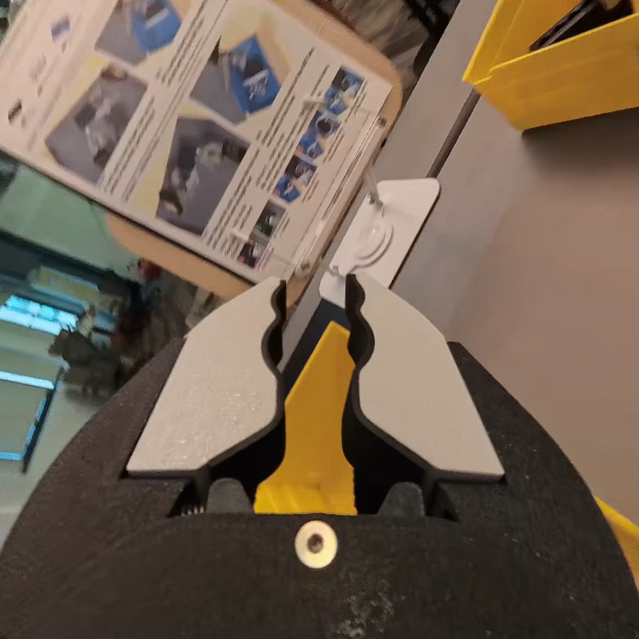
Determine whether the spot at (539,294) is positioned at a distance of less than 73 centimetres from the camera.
Yes
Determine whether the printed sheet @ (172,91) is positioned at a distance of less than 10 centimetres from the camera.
No
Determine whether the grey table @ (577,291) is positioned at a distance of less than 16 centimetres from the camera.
No
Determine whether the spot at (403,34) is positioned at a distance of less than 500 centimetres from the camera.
Yes
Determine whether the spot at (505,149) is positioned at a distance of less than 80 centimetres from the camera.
Yes
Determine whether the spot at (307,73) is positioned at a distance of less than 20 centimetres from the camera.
No
